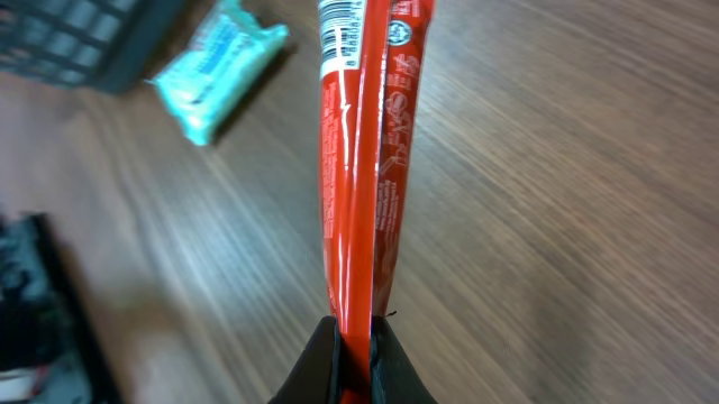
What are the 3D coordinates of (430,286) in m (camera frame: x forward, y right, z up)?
(0.238, 0.049, -0.056)

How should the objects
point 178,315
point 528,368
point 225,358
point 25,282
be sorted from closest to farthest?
point 528,368
point 225,358
point 178,315
point 25,282

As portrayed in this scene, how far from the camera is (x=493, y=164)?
23.6cm

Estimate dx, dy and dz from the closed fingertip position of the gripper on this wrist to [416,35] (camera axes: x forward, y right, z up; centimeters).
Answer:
(0.0, 1.6, 7.8)

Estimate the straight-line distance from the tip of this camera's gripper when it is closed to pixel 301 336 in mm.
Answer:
189

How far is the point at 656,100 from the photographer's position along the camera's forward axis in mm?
207

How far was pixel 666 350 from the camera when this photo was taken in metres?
0.186

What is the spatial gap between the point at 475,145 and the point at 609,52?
9.5cm

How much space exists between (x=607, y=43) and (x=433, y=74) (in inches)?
4.23

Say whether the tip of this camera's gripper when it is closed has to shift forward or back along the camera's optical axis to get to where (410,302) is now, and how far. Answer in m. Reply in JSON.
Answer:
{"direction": "forward", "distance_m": 0.147}

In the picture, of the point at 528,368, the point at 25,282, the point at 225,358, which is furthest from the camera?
the point at 25,282

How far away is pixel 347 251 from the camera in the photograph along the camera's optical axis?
0.086 metres

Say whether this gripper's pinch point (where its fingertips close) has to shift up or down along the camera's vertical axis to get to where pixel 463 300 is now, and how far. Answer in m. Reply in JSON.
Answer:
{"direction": "down", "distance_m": 0.028}

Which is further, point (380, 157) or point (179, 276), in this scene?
point (179, 276)

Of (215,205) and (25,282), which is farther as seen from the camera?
(25,282)

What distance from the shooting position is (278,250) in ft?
0.947

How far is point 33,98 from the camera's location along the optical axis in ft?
1.583

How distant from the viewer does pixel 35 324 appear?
328mm

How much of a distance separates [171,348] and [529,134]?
13.06 inches

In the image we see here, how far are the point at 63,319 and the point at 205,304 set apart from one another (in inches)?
6.21

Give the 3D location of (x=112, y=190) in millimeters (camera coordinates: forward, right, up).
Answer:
(384, -258, 12)

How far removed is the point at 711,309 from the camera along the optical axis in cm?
18.2

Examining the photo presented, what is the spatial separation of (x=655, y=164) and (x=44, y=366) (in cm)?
49.0

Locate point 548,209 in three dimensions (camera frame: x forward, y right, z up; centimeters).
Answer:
(21.9, 11.6, -0.5)

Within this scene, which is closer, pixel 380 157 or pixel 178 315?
pixel 380 157

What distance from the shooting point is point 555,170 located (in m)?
0.221

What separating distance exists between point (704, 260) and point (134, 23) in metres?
0.488
